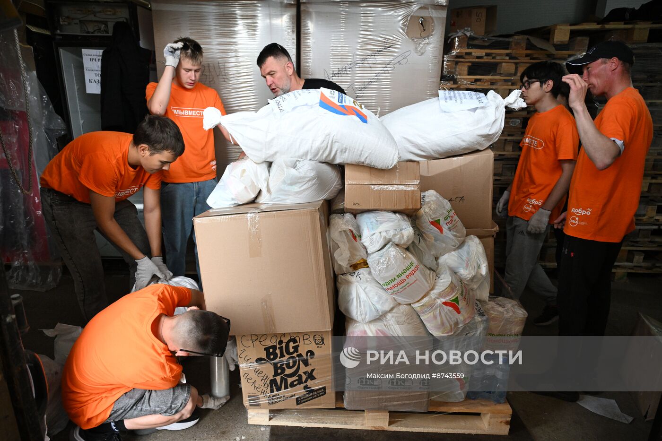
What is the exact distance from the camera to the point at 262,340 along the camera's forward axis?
5.95 ft

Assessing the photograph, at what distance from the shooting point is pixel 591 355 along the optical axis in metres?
2.25

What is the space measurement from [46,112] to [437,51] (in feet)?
9.72

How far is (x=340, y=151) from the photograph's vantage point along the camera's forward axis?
69.0 inches

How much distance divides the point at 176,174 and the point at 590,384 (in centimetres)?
270

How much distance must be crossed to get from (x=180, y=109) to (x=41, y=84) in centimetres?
151

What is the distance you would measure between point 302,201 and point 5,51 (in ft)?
6.82

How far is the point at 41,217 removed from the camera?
11.1 ft

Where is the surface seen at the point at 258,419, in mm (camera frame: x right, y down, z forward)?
(-343, 944, 1972)

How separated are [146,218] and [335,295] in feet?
4.21

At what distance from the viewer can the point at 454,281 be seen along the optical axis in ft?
5.88

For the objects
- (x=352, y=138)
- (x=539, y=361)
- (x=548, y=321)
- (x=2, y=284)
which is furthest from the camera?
(x=548, y=321)

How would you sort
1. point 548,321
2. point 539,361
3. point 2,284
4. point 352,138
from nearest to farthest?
point 2,284, point 352,138, point 539,361, point 548,321

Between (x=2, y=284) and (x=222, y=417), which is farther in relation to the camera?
(x=222, y=417)

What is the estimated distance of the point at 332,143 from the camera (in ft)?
5.68

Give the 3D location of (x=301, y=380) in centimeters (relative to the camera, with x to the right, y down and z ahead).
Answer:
(-13, 72, 188)

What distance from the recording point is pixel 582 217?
2002 millimetres

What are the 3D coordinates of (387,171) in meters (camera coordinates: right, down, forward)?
(0.25, -0.22, 1.84)

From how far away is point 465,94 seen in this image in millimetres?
2092

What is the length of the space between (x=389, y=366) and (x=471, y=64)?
7.91 feet

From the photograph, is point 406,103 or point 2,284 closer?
point 2,284

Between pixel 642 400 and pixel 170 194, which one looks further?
pixel 170 194

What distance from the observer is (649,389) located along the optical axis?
2.06 metres
